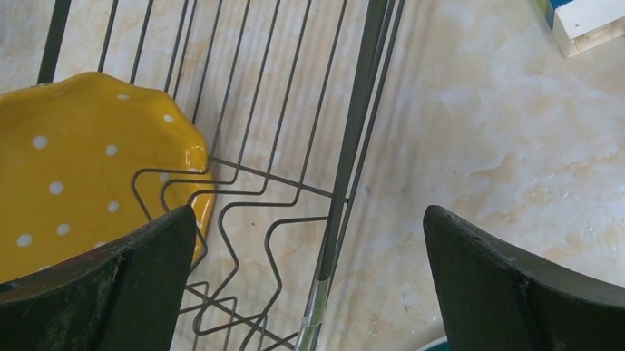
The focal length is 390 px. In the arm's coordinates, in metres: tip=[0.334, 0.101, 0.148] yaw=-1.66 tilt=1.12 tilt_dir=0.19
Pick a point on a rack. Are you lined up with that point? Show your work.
Rack: pixel (247, 333)
Where the gripper would land if lowered vertically: (342, 215)
Offset right in the image ≈ -0.137 m
Offset up in the image ≈ -0.090 m
Image right, in the arm's axes = (cos(yaw), sin(yaw)) = (cos(-1.66), sin(-1.66)) = (-0.089, -0.996)
Image up, in the arm's axes = (-sin(yaw), cos(yaw)) = (0.996, -0.089)
Move = offset right × image right + offset up × image up = -0.137 × (-0.089, -0.996) + (-0.090) × (0.996, -0.089) = (-0.077, 0.144) m
Target = tip + move = (0.334, 0.101) + (-0.077, 0.144) = (0.257, 0.245) m
Distance to move = √((-0.077)² + 0.144²) = 0.163 m
Lined up (within 0.02 m)? 0.163 ≥ 0.02, so no
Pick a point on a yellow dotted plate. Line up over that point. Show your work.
Yellow dotted plate: pixel (43, 159)
Where the gripper would land if lowered vertically: (342, 215)
Offset right in the image ≈ -0.174 m
Offset up in the image ≈ 0.034 m
Image right, in the arm's axes = (cos(yaw), sin(yaw)) = (cos(-1.66), sin(-1.66)) = (-0.089, -0.996)
Image up, in the arm's axes = (-sin(yaw), cos(yaw)) = (0.996, -0.089)
Move = offset right × image right + offset up × image up = -0.174 × (-0.089, -0.996) + 0.034 × (0.996, -0.089) = (0.049, 0.170) m
Target = tip + move = (0.334, 0.101) + (0.049, 0.170) = (0.383, 0.271) m
Distance to move = √(0.049² + 0.170²) = 0.177 m
Lined up before moving (within 0.02 m)? 0.177 ≥ 0.02, so no
